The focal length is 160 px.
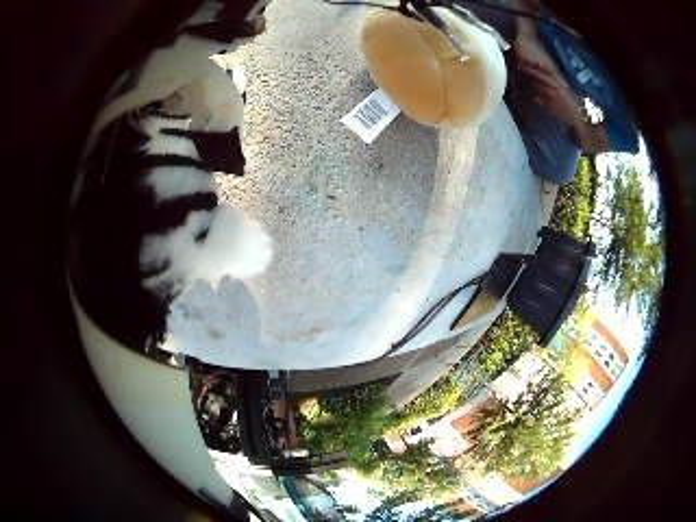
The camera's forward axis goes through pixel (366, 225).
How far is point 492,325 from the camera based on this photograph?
293.1 centimetres

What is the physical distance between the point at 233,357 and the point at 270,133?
0.29 meters

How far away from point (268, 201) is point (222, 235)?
5.0cm

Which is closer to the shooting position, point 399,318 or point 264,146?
point 264,146

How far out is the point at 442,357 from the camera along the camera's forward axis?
91.45 inches

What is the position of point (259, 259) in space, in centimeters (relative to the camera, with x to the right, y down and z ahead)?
(-9.1, 1.7, 13.1)

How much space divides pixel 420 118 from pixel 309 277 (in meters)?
0.17

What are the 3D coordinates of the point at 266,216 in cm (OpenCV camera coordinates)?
(-7.7, -2.0, 11.9)

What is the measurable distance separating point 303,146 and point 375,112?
0.06 metres

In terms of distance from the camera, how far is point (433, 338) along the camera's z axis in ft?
1.29

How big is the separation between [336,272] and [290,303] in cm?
6.2

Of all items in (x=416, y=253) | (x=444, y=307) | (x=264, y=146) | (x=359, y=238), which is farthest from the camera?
(x=444, y=307)

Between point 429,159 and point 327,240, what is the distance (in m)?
0.14

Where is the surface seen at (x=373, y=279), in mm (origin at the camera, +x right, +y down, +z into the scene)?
(13, 46, 193)

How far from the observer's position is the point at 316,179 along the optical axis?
0.406ft

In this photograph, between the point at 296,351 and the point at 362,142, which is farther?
the point at 296,351

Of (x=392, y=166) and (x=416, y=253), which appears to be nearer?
(x=392, y=166)

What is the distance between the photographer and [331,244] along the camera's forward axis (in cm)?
15.3

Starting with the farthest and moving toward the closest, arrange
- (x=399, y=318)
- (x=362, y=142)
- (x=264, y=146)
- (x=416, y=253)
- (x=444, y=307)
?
(x=444, y=307) > (x=399, y=318) > (x=416, y=253) > (x=362, y=142) > (x=264, y=146)

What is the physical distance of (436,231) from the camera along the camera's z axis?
202 millimetres

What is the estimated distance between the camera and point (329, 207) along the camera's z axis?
0.14m

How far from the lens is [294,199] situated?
0.404 feet

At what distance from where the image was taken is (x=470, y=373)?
2953 millimetres
